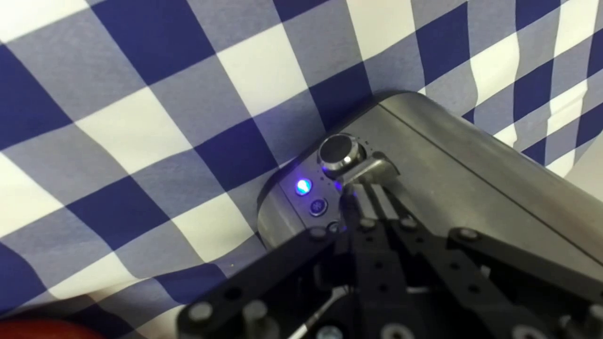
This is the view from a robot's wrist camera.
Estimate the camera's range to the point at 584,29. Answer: about 0.289 metres
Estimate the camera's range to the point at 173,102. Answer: about 0.201 metres
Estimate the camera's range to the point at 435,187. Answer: about 0.163 metres
